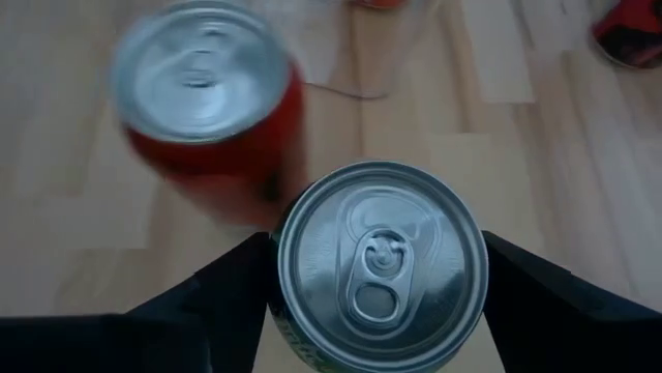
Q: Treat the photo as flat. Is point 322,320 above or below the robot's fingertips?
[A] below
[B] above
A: [A] below
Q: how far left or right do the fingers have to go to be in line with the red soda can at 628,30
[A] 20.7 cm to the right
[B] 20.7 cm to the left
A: [A] 20.7 cm to the right
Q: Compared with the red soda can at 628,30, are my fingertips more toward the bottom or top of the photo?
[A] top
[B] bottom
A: [B] bottom
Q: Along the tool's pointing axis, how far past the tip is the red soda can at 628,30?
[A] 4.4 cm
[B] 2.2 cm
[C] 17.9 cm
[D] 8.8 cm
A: [C] 17.9 cm
